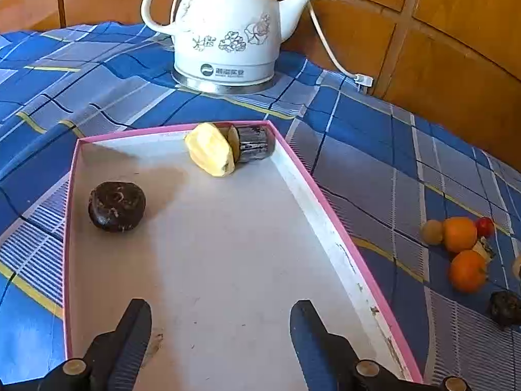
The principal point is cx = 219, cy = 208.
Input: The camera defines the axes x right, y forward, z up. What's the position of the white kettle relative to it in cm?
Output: (1.2, 33.3, 23.7)
